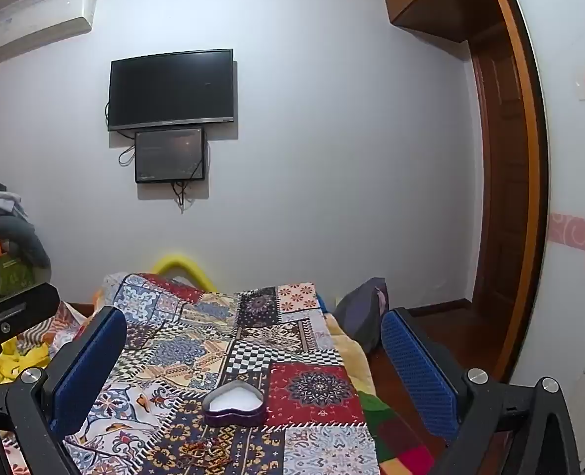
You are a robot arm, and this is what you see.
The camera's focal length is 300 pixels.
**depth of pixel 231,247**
~168.7 cm

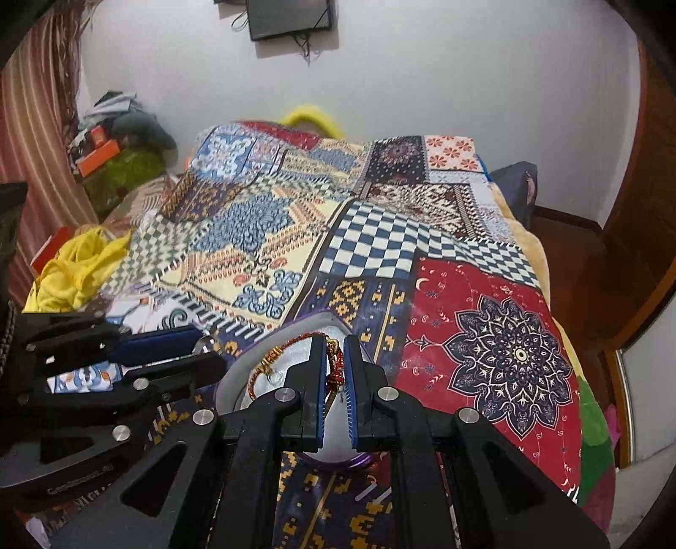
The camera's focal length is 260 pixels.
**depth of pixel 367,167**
~56.7 cm

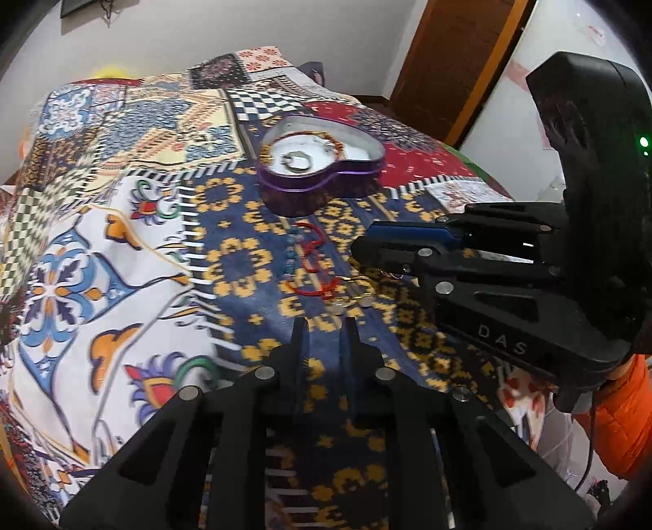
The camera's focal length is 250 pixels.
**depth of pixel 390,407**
~6.3 cm

